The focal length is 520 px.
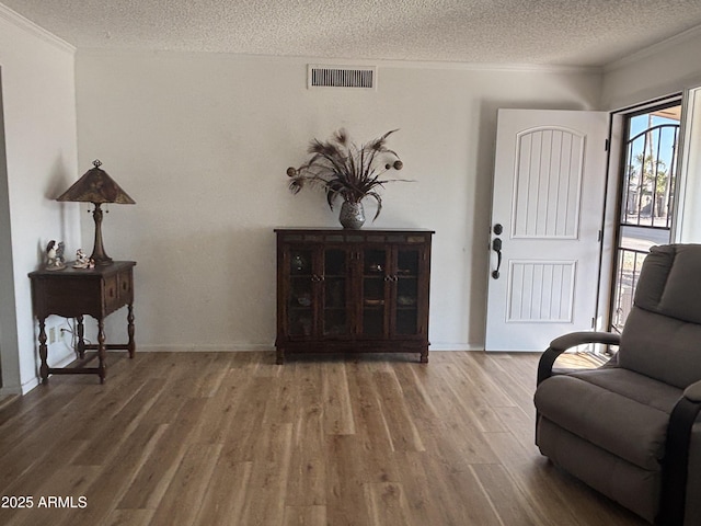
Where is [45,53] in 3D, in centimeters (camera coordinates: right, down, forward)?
(-217, -149, 372)

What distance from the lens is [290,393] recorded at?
355cm

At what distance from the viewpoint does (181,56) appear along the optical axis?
423cm

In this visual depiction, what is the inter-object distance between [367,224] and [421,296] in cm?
79

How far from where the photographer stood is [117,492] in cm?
232

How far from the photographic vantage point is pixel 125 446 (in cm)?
275

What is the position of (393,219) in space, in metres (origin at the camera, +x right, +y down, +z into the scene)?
(0.37, -0.37, 4.50)

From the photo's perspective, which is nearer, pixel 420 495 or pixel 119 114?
pixel 420 495

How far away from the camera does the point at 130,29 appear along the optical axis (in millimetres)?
3645

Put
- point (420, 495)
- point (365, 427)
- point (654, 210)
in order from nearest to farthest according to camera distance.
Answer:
point (420, 495)
point (365, 427)
point (654, 210)

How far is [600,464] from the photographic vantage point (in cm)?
225

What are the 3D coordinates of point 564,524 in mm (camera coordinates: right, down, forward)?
(872, 1064, 2133)

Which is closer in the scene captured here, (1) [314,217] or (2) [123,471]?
(2) [123,471]

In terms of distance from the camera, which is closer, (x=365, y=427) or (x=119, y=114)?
(x=365, y=427)

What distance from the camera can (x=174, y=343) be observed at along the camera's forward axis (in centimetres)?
446

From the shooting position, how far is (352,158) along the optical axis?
4.38 metres

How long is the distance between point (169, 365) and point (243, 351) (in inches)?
25.1

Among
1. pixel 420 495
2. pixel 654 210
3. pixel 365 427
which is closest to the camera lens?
pixel 420 495

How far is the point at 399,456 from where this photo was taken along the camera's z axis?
8.83ft

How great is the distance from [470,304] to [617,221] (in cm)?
142

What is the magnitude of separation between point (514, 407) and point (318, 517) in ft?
5.57

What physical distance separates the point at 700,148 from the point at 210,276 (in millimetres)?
3738

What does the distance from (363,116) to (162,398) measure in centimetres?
268
